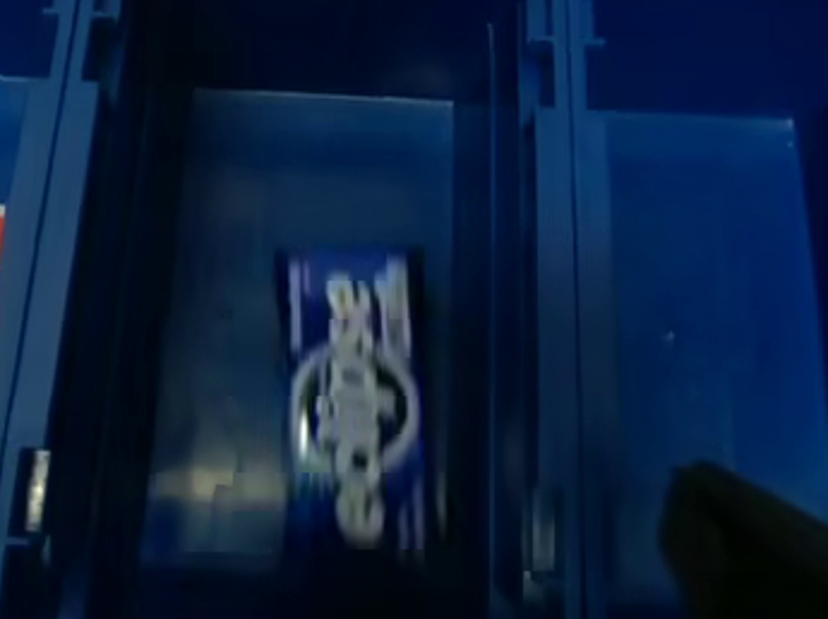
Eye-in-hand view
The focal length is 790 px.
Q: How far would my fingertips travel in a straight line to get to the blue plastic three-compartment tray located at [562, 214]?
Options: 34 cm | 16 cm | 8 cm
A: 8 cm
